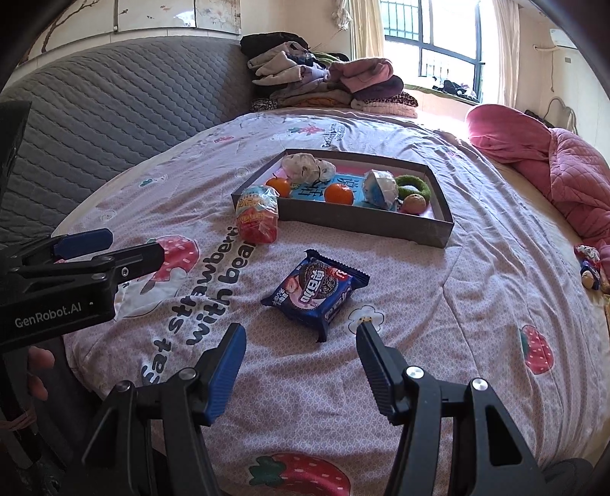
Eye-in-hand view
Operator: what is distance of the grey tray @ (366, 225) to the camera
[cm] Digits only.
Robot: 28.0
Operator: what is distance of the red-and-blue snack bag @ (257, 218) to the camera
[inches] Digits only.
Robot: 9.9
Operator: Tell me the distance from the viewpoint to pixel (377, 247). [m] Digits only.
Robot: 0.254
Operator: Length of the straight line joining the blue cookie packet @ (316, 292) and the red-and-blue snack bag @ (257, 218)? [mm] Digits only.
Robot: 113
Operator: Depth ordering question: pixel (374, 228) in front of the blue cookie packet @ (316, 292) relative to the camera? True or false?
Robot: false
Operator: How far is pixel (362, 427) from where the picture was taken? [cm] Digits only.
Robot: 13.1
